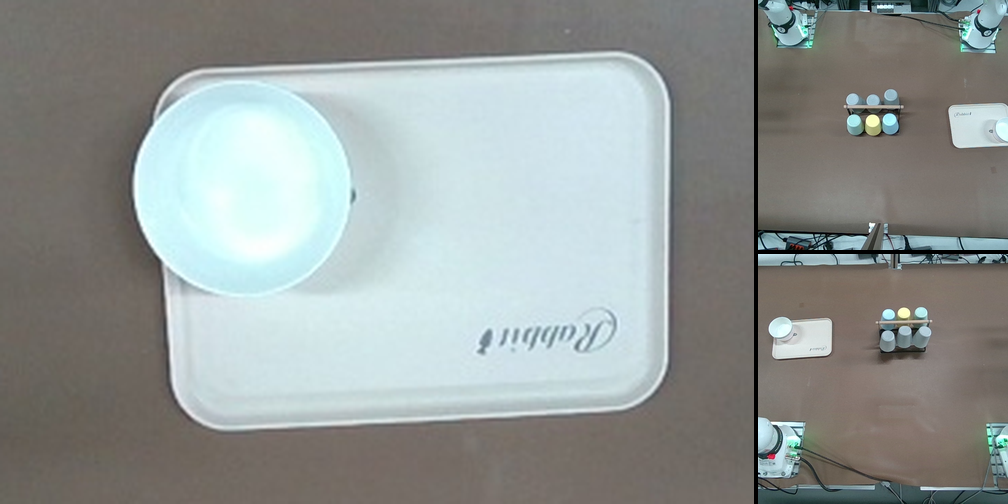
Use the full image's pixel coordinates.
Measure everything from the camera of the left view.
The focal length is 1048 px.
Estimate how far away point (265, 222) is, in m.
0.612
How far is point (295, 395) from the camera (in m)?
0.648
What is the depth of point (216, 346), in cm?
64.2
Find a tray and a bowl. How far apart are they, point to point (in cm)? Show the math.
Tray: pixel (521, 225), depth ≈ 63.5 cm
Bowl: pixel (243, 190), depth ≈ 60.9 cm
Gap in the image plane ≈ 16.7 cm
Depth gap = 63.5 − 60.9 = 2.6 cm
Total distance = √(gap in the image plane² + depth gap²) = √(16.7² + 2.6²) = 16.9 cm
